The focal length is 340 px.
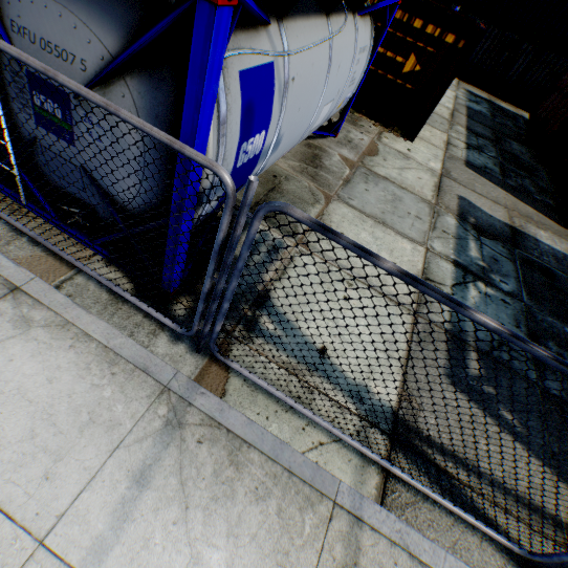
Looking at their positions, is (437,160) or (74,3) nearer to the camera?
(74,3)

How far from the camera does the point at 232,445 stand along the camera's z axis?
3.16 metres

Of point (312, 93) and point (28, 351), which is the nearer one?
point (28, 351)

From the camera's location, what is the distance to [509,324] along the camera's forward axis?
587 centimetres

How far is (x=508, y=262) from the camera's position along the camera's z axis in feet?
23.9

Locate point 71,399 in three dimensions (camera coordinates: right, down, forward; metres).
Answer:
(-1.87, 1.01, 2.93)

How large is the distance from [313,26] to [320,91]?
909mm

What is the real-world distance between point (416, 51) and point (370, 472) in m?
10.1

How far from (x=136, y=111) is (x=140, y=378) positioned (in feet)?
7.92

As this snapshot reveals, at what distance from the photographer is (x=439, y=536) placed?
131 inches

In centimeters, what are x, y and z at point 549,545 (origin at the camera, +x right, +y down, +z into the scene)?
(265, 261, 365)

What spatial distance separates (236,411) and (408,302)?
3.25m

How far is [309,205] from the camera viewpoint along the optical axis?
615 cm

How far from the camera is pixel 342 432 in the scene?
342 centimetres

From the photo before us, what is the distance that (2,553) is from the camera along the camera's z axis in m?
2.25

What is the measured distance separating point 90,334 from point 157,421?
3.68 ft

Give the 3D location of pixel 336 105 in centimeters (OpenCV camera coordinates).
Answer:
(105, -361, 662)

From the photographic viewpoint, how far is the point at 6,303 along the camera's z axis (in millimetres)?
3224

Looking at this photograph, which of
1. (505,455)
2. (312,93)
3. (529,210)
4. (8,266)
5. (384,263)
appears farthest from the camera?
(529,210)

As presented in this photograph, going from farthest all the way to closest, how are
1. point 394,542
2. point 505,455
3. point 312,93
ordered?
point 312,93 → point 505,455 → point 394,542

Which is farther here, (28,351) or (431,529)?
(431,529)

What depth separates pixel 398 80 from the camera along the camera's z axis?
372 inches

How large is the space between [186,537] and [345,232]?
188 inches
